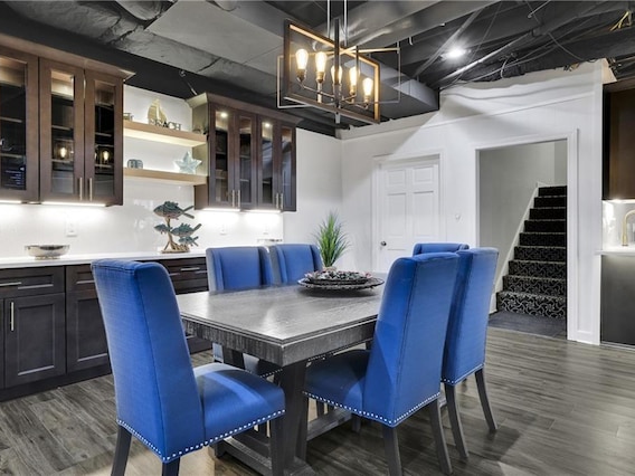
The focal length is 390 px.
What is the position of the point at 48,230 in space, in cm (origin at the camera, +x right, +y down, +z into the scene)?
(-230, -6, 333)

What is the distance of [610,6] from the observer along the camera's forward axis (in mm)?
2955

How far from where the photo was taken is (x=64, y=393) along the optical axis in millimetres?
2872

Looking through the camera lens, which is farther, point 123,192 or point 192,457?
point 123,192

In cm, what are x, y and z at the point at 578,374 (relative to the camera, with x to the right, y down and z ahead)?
(212, 111, 321)

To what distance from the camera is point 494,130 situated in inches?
185

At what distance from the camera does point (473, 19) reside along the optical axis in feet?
11.0

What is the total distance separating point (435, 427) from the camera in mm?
1890

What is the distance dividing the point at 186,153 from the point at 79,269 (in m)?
1.74

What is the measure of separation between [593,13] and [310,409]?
3.62 metres

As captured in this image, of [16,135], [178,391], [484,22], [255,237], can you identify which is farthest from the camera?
[255,237]

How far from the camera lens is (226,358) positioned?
2.35 m

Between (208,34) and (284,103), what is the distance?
6.28 ft

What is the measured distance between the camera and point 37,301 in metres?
2.84

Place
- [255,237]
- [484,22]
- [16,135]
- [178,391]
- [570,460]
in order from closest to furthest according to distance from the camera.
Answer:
[178,391] → [570,460] → [16,135] → [484,22] → [255,237]

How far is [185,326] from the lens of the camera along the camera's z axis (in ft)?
5.78

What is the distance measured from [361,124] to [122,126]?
359cm

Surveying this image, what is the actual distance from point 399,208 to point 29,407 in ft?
15.3

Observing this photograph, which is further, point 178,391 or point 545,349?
point 545,349

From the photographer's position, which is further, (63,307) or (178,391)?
(63,307)

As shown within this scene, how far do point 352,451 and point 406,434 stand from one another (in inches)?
15.2

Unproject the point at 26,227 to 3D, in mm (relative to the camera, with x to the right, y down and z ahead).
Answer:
(-2405, -88, 3213)

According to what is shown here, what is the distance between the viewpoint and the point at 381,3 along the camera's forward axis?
2853 mm
